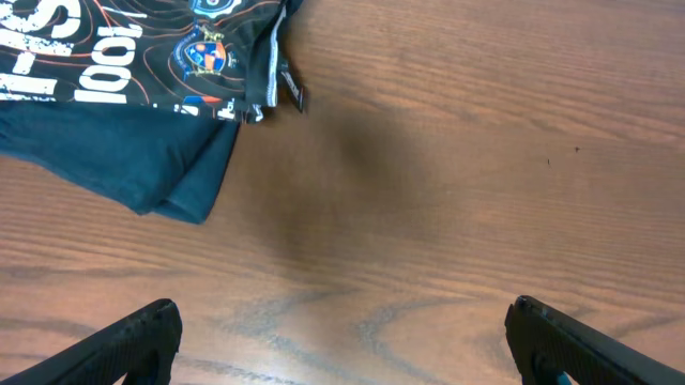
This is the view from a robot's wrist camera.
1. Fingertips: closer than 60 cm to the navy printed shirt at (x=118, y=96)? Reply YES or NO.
YES
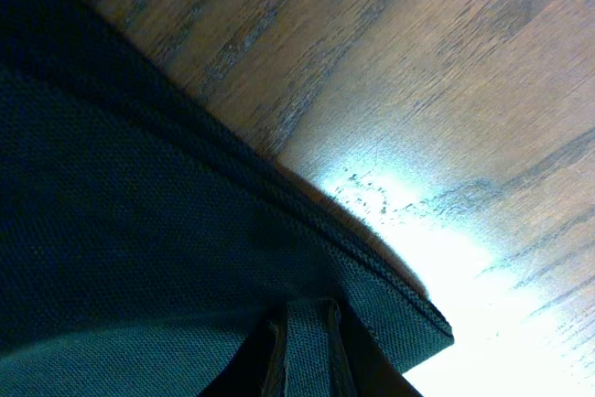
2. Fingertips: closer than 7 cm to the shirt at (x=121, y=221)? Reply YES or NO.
YES
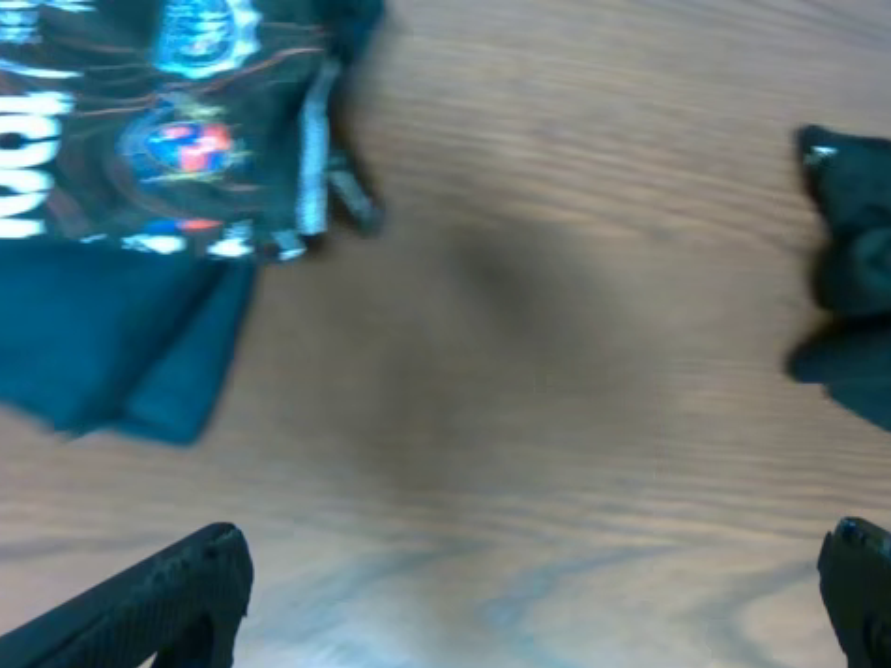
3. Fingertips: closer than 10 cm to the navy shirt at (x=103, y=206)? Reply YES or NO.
NO
